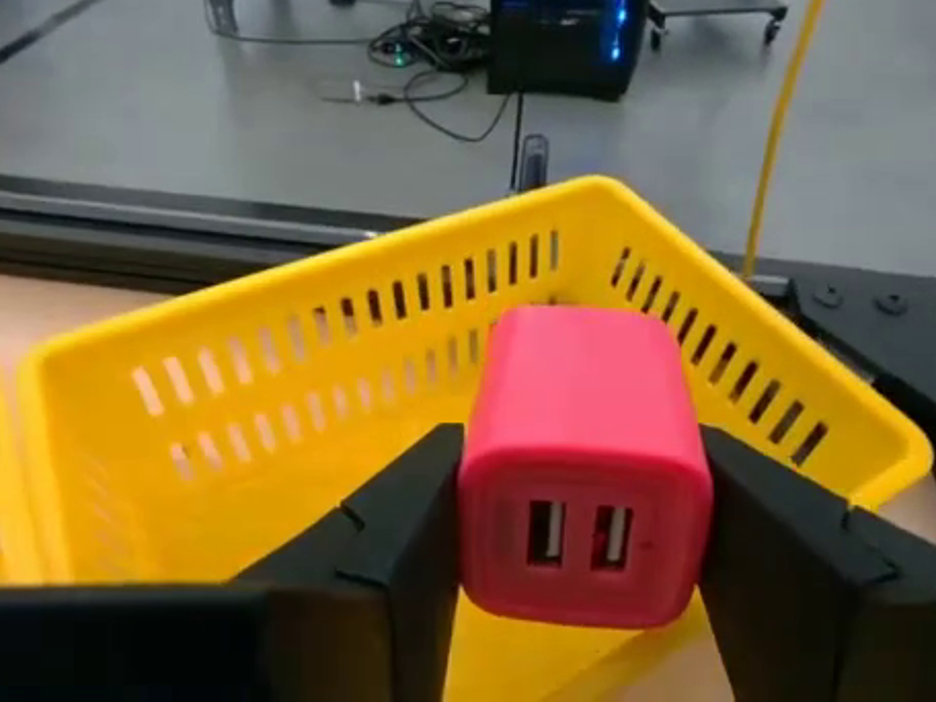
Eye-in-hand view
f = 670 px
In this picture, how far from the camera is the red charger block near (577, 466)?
0.080 meters
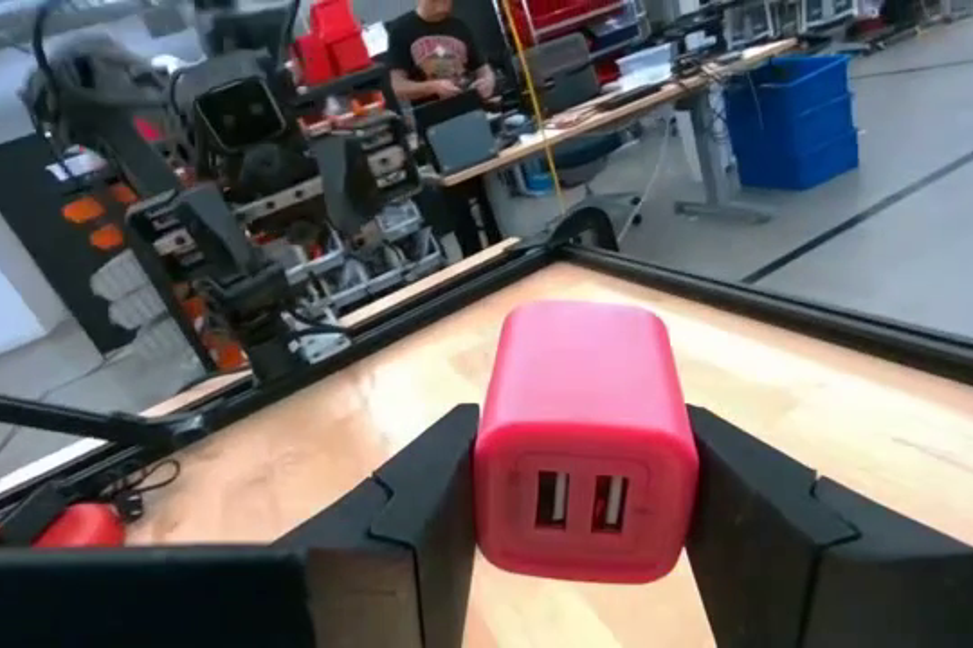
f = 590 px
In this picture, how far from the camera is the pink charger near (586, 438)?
0.080 meters
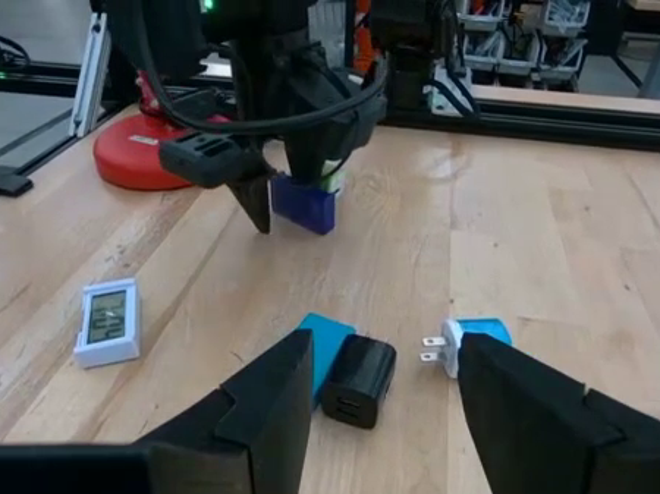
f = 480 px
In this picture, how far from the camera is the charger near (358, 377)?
0.252 meters
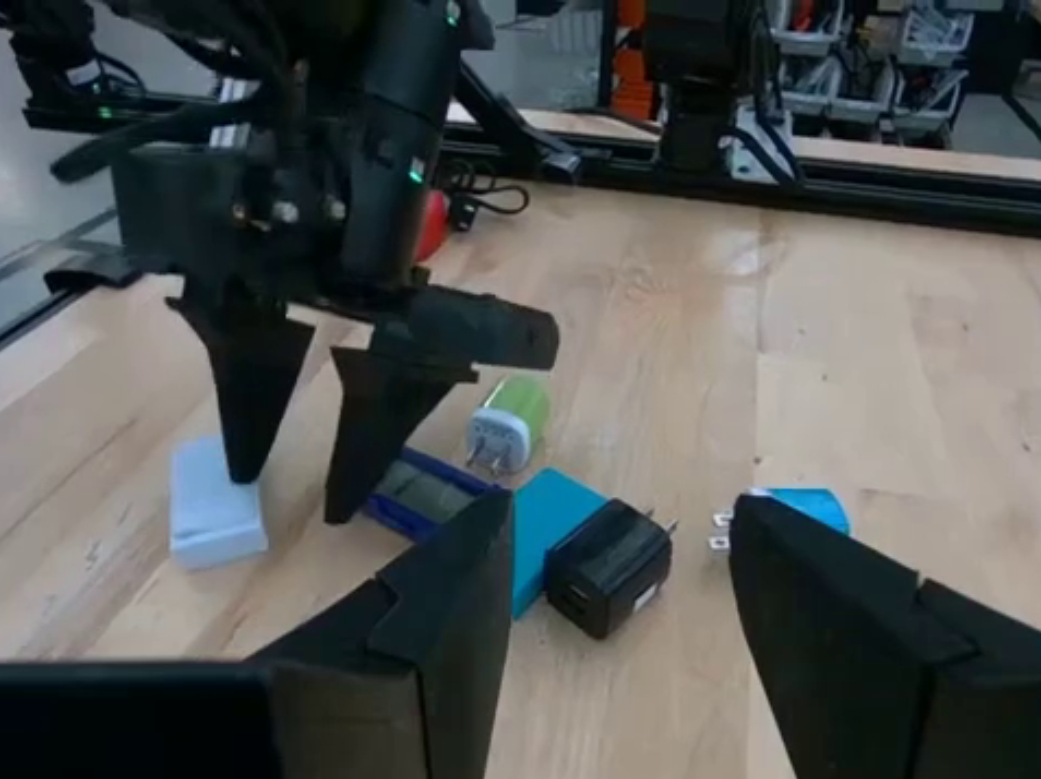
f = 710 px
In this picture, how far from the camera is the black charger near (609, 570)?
0.250 meters
